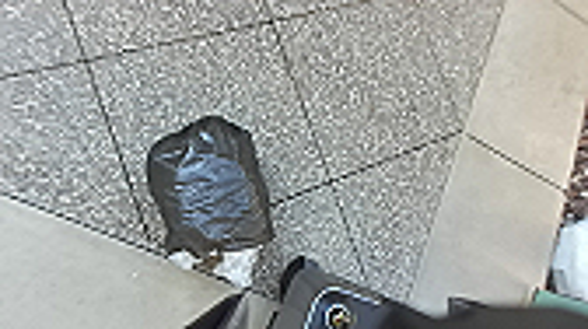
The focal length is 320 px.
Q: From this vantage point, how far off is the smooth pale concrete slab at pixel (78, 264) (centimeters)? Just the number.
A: 82.1
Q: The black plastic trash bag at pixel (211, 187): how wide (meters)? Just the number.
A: 0.232
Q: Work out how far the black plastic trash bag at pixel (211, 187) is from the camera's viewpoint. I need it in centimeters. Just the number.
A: 70.0
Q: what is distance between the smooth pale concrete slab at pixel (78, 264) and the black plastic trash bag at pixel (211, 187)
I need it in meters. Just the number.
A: 0.447
